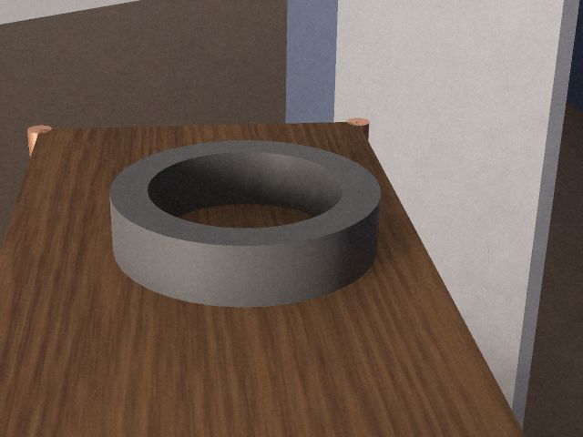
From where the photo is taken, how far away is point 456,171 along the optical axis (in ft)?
4.787

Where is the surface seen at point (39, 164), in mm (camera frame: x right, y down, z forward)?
(-118, -25, 477)

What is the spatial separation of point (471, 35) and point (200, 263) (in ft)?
3.578

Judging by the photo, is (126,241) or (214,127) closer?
(126,241)

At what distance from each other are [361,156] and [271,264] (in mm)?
155

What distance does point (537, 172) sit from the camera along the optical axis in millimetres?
1357

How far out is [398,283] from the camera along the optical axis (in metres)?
0.374

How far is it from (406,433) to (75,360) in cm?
10.9

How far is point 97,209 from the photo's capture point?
16.96 inches

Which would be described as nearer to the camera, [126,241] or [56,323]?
[56,323]

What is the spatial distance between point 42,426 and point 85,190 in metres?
0.174

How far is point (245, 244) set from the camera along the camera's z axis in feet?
1.141

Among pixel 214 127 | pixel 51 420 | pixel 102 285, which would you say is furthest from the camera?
pixel 214 127

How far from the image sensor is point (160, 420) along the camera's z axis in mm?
296

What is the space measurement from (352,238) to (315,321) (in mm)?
36

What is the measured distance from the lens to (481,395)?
30.9cm

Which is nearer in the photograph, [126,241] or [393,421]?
[393,421]

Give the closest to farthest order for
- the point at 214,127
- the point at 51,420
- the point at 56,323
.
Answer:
the point at 51,420 → the point at 56,323 → the point at 214,127

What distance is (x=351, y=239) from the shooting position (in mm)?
365

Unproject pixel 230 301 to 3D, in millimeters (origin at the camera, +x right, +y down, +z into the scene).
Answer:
(-22, 29, 356)

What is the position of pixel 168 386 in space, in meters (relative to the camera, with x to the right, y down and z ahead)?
(-0.038, 0.052, 0.311)

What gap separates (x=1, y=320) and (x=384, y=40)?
47.38 inches

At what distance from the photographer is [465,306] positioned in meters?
1.519
